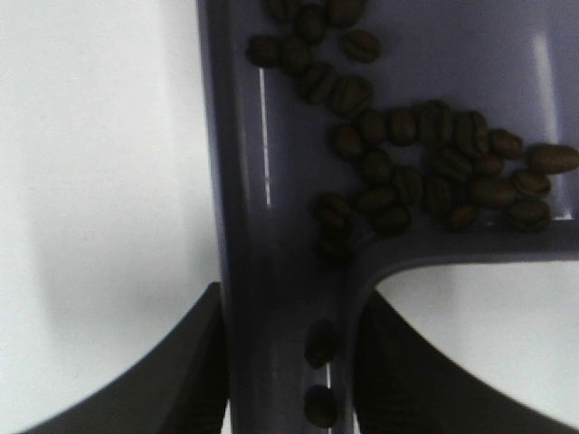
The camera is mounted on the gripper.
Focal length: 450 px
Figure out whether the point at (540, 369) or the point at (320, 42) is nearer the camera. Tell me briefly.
That's the point at (320, 42).

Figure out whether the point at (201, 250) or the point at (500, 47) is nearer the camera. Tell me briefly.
That's the point at (500, 47).

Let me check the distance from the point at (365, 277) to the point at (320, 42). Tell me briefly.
The distance is about 6.0cm.

